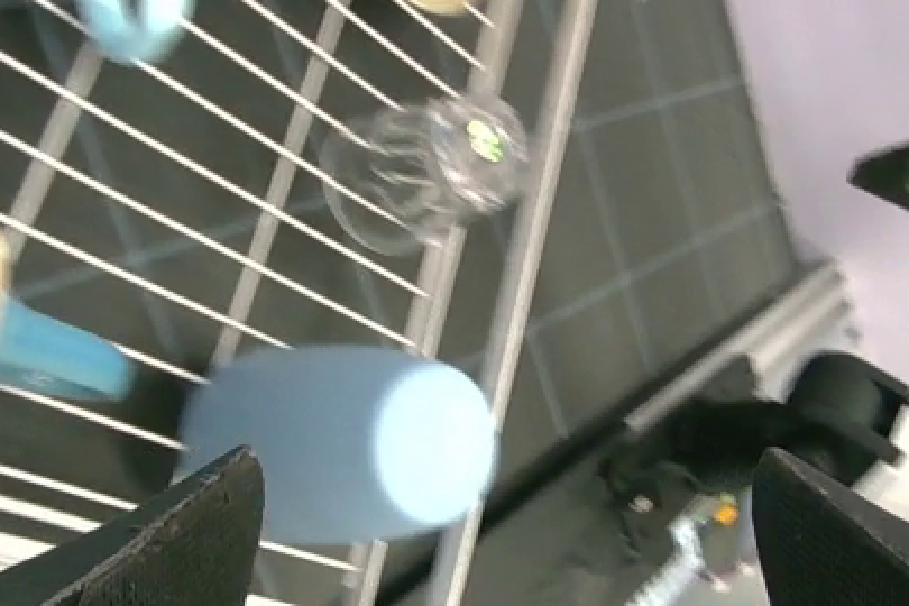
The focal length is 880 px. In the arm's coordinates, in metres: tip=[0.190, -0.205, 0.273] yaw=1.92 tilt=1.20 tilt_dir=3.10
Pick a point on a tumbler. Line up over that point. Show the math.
Tumbler: pixel (344, 443)
Where the gripper would land: (31, 480)
Offset right in the image ~ 0.050 m
Offset up in the image ~ 0.011 m
Image right, in the arm's axes = (cos(yaw), sin(yaw)) = (cos(1.92), sin(1.92)) = (-0.342, 0.940)
Image up, in the arm's axes = (-sin(yaw), cos(yaw)) = (-0.940, -0.342)
Move = offset right * image right + offset up * image up = 0.050 * (-0.342, 0.940) + 0.011 * (-0.940, -0.342) = (-0.027, 0.043) m
Target = tip + move = (0.190, -0.205) + (-0.027, 0.043) = (0.163, -0.162) m
Length of the move = sqrt((-0.027)**2 + 0.043**2) = 0.051 m
Lined up before moving (within 0.02 m)? 0.051 >= 0.02, so no
